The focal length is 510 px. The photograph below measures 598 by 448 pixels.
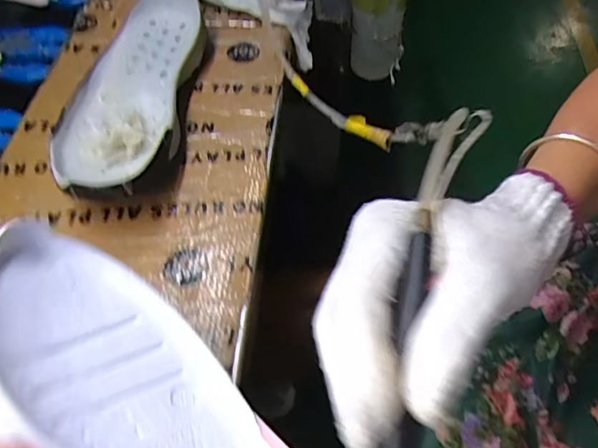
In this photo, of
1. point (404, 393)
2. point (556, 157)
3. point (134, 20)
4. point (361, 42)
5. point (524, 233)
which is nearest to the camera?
point (404, 393)

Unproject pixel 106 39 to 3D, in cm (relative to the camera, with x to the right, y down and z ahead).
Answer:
(-19.8, -19.1, 54.3)

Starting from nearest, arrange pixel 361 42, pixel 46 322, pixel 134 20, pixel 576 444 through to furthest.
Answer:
pixel 46 322 → pixel 576 444 → pixel 134 20 → pixel 361 42

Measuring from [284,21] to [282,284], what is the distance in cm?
29.2

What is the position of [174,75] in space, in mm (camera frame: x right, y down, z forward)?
(-115, -138, 484)

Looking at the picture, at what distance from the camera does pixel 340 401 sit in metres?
0.194

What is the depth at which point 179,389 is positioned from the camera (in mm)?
263

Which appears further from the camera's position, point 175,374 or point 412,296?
point 175,374

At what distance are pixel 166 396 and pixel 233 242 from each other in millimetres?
168

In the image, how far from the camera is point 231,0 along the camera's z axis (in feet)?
1.801

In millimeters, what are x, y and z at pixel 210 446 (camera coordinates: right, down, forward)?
(-42, 106, 246)

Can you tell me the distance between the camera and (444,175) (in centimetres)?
22.6

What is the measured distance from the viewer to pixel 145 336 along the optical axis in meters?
0.276

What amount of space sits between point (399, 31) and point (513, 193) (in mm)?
465

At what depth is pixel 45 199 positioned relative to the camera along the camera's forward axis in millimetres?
425

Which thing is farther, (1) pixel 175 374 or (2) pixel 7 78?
(2) pixel 7 78

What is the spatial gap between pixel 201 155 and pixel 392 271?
11.48 inches

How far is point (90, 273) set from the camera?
0.280 metres

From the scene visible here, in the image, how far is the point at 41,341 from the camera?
0.804 feet

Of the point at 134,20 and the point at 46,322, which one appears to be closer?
the point at 46,322

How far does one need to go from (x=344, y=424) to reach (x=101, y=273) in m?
0.160

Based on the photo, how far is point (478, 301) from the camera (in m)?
0.192

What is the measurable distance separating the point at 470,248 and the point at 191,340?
15.9 cm
